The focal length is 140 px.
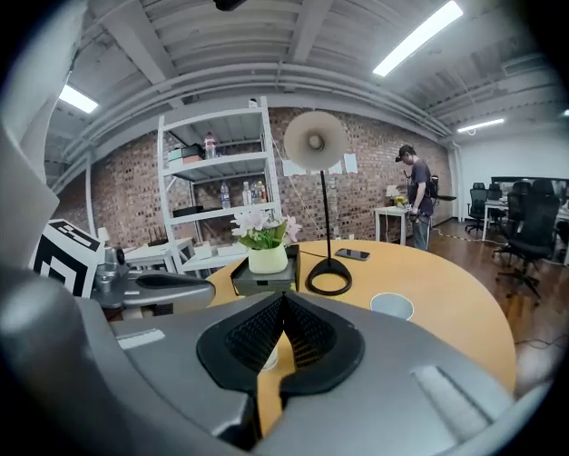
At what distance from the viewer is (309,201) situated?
1.75 metres

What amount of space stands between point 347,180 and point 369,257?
63.00 inches

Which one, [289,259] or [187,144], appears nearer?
[289,259]

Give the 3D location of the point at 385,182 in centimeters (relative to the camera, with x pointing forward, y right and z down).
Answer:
(193.0, 169.7, -76.5)

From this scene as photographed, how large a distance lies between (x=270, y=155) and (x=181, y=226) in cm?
142.5

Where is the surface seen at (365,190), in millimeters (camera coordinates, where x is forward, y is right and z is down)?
(1876, 1238, -573)

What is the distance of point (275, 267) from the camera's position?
396 millimetres

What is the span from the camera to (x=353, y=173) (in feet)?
5.91

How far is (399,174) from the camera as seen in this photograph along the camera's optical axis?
1.98m

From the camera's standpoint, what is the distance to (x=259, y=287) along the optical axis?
376mm

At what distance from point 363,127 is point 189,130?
7.903 ft

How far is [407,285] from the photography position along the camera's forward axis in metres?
0.31

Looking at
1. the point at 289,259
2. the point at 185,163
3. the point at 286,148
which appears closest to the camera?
the point at 286,148

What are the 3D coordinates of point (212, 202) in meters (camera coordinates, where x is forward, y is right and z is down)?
(1.537, -0.873, -0.313)

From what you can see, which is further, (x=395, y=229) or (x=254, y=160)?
(x=395, y=229)

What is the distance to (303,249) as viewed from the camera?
0.76 meters

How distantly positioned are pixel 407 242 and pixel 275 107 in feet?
10.35

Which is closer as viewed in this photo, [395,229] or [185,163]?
[185,163]

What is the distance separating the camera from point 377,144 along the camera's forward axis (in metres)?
1.81

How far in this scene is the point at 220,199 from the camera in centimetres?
154.8

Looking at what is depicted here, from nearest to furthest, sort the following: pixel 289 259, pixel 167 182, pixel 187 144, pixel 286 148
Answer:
pixel 286 148, pixel 289 259, pixel 187 144, pixel 167 182

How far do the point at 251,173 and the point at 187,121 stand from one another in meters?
0.87

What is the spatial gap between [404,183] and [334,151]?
9.272ft
